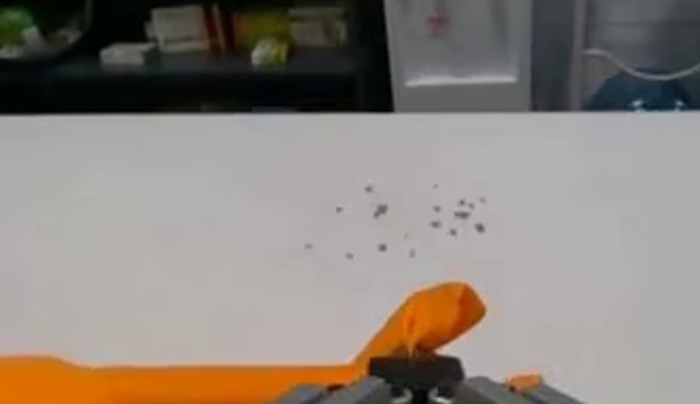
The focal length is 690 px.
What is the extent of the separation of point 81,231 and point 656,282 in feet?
1.246

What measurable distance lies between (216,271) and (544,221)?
0.208 metres

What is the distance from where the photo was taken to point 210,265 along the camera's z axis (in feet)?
1.448

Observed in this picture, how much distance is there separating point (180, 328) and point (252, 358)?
5.3 cm

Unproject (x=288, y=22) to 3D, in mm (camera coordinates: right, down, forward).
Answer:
(-153, -451, 1745)

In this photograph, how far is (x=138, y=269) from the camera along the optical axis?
17.59 inches

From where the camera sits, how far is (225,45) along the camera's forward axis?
1823mm

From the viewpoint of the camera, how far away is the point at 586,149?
50.3cm

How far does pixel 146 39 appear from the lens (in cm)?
196.3

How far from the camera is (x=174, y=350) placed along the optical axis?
0.378 meters

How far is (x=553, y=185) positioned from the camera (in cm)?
46.7

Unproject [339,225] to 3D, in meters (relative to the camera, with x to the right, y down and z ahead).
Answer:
(-0.007, 0.015, 0.460)

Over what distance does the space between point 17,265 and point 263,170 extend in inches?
7.16

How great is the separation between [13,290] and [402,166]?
0.275 metres

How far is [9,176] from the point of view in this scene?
0.585 metres

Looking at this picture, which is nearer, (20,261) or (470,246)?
(470,246)

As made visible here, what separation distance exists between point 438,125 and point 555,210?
151mm

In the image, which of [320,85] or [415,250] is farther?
[320,85]

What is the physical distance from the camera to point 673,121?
1.708 ft

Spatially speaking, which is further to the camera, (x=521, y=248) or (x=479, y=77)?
(x=479, y=77)

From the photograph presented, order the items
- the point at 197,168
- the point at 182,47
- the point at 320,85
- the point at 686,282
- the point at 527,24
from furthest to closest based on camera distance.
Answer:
the point at 182,47 > the point at 320,85 > the point at 527,24 > the point at 197,168 > the point at 686,282

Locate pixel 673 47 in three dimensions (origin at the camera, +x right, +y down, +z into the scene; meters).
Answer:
(0.801, -0.382, 1.674)

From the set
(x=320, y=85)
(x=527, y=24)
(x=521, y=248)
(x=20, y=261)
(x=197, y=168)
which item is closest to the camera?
(x=521, y=248)
